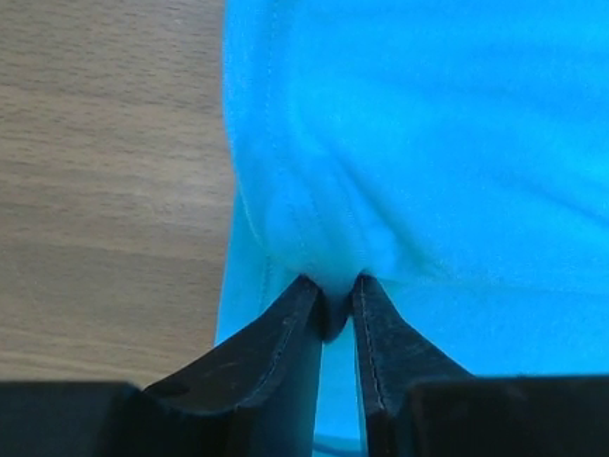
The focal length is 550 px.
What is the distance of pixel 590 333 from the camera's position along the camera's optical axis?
0.155 meters

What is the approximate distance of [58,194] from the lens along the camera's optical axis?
156mm

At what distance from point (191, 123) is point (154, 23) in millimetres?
25

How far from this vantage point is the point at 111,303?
167 millimetres

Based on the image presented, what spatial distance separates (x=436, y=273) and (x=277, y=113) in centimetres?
6.2

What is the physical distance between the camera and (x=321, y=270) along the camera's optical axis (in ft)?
0.501

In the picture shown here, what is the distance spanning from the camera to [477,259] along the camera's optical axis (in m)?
0.148

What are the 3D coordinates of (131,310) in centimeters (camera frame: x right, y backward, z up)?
(-5.0, -16.7, -2.4)

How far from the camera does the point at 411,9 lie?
5.01 inches

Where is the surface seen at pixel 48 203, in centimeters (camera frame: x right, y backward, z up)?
(-7.0, -15.7, 0.7)

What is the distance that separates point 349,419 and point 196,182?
0.087 metres

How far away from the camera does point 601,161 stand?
0.134m

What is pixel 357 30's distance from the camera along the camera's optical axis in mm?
131

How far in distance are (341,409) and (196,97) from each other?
0.335 ft

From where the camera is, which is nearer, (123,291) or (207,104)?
(207,104)

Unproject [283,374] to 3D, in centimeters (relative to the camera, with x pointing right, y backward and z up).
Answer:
(-0.3, -8.5, -2.2)

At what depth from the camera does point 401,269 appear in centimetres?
15.3

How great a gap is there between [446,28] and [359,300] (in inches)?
2.65

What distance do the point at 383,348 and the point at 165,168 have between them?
8.6 centimetres

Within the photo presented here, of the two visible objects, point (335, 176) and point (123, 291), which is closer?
point (335, 176)

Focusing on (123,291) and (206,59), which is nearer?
(206,59)
